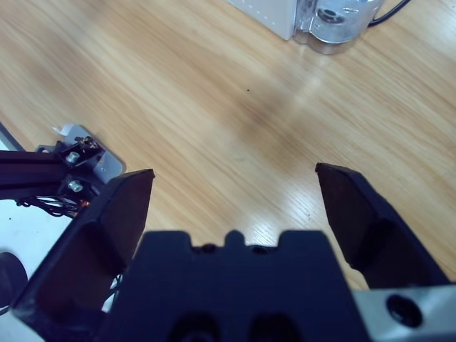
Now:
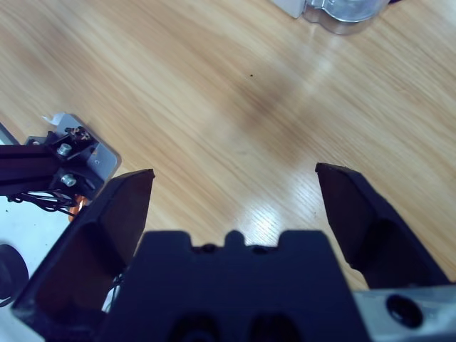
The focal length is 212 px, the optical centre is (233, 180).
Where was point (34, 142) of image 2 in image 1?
[43, 150]
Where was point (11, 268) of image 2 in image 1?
[10, 276]
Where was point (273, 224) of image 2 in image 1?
[270, 227]
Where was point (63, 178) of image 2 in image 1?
[70, 184]
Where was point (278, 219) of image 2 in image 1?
[275, 222]
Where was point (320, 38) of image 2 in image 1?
[308, 57]
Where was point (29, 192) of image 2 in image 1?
[37, 197]
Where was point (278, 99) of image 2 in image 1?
[273, 111]
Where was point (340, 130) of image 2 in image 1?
[330, 137]
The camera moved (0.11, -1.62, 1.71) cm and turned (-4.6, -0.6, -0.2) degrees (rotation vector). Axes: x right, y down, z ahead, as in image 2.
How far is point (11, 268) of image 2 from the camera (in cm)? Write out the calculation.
In image 1: (10, 276)
Lens distortion: too large to triangulate
Depth by eye ≈ 35.9 cm
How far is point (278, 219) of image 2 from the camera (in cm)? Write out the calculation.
In image 1: (275, 222)
Lens distortion: small
Without the rotation = (275, 222) rotated by (4.6, 0.6, 0.2) degrees = (277, 205)
Parallax in y = 205 − 219 = -14 px
Pixels from centre = 205 − 180 = 25 px
Depth = (focal length × move down − pixels from centre × move ahead) / parallax = (212 × (-1.62) − 25 × 1.71) / (-14) = (-343.44 − 42.75) / (-14) = -386.19 / (-14) = 27.6 cm
